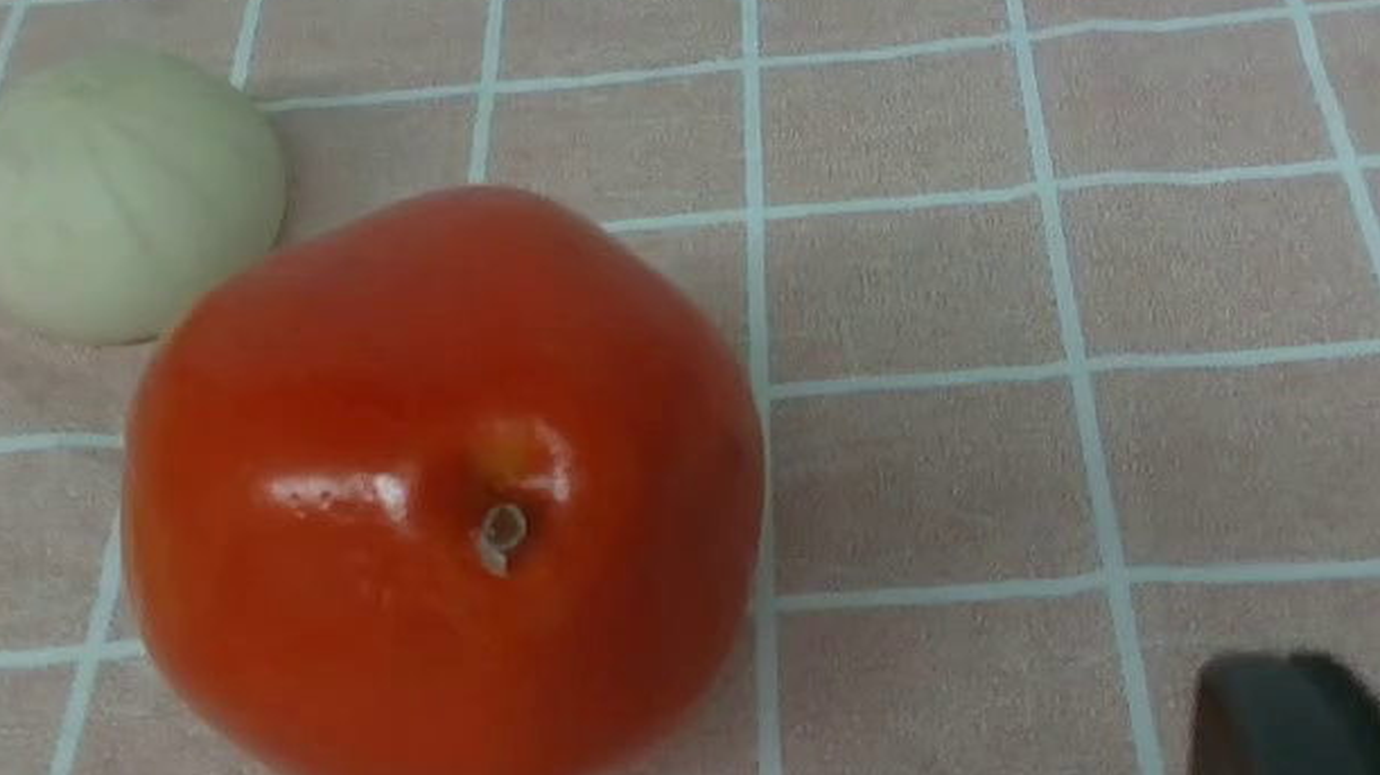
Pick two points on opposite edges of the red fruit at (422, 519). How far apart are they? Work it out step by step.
True span ≈ 7.8 cm
Edges: (148, 648), (741, 370)
Apparent span = √((741 − 148)² + (648 − 370)²) = 655 px
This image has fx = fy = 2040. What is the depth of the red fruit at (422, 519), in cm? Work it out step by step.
Distance = focal length × true span / apparent span = 2040 × 7.8 / 655 = 24.3 cm
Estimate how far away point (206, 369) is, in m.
0.241
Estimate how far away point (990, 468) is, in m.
0.300
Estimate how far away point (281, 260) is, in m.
0.257
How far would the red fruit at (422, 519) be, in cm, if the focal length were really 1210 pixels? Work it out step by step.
Distance = focal length × true span / apparent span = 1210 × 7.8 / 655 = 14.4 cm
